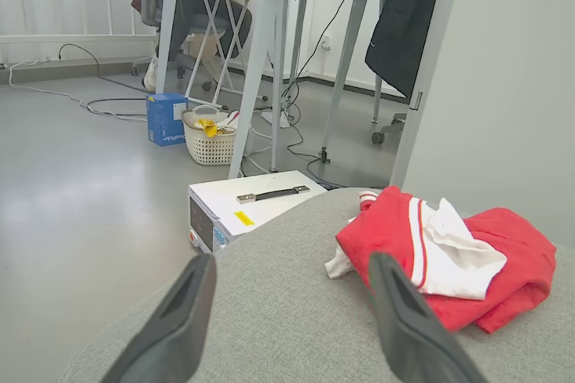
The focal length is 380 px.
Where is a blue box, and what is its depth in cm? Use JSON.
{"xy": [167, 104], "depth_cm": 141.2}
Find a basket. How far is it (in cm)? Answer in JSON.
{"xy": [209, 149], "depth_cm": 130.3}
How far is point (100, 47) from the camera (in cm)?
229.9
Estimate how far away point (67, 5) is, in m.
2.09
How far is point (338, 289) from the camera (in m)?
0.32
